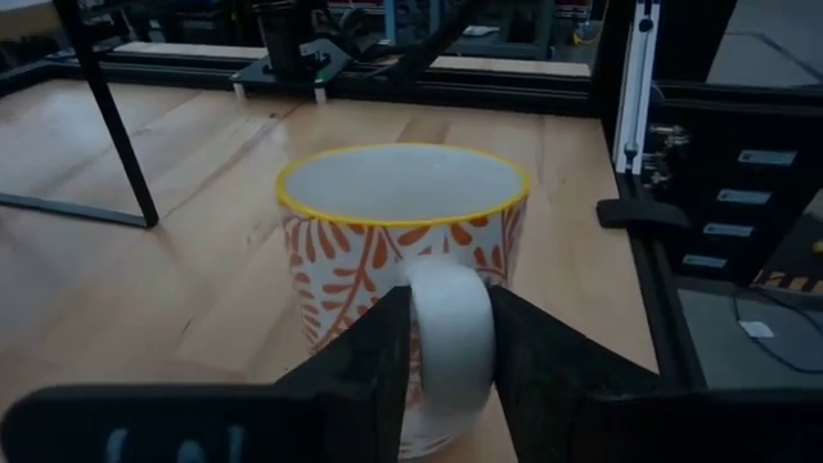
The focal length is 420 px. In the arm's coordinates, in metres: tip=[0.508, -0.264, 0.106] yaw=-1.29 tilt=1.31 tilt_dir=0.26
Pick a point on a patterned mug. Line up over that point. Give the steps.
Patterned mug: at (392, 188)
Going straight down, the gripper lands at: (453, 308)
Gap right in the picture ≈ -0.018 m
Gap up in the picture ≈ 0.077 m
Picture right, in the arm's axes = (cos(yaw), sin(yaw)) = (cos(-1.29), sin(-1.29)) = (0.277, -0.961)
Picture up, in the arm's axes = (-sin(yaw), cos(yaw)) = (0.961, 0.277)
Move = gap right × picture right + gap up × picture up = -0.018 × (0.277, -0.961) + 0.077 × (0.961, 0.277) = (0.069, 0.039) m
New position = tip + move = (0.508, -0.264) + (0.069, 0.039) = (0.577, -0.225) m
Distance to move = √(0.069² + 0.039²) = 0.079 m
Lined up to begin with (within 0.02 m)? 0.079 ≥ 0.02, so no
